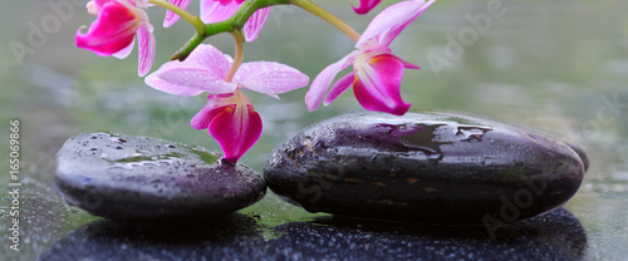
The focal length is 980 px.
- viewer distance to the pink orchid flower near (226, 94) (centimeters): 24.9
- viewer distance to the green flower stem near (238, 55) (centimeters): 24.3
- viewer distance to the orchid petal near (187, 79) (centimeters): 24.0
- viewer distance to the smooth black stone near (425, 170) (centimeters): 24.9
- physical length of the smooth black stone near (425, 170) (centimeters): 8.1
